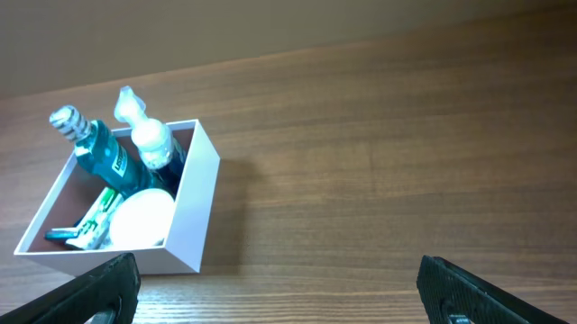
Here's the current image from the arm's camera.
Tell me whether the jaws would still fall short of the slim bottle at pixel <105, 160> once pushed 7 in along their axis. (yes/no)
Yes

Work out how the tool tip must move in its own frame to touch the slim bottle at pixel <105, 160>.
The gripper should go 9.2 in to the left, 3.3 in down and 10.5 in forward.

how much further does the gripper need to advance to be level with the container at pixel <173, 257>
About 7.2 in, forward only.

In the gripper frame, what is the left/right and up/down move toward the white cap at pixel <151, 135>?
To center the white cap at pixel <151, 135> on the tool axis, the gripper moves 6.7 in to the left and 2.0 in down.

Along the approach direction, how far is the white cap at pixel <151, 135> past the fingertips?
Something like 10.7 in.

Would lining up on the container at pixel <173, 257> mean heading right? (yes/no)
No

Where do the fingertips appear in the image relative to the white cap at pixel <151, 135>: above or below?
The fingertips appear below the white cap at pixel <151, 135> in the image.

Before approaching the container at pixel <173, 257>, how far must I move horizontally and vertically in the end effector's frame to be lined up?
To center the container at pixel <173, 257> on the tool axis, the gripper moves 5.1 in to the left and 6.5 in down.

